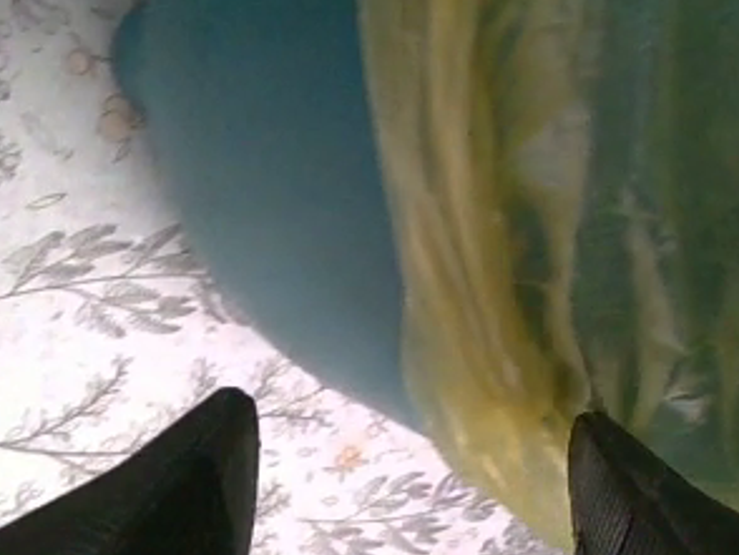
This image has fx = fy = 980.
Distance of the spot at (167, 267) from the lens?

0.309 m

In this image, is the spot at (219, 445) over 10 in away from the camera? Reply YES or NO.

NO

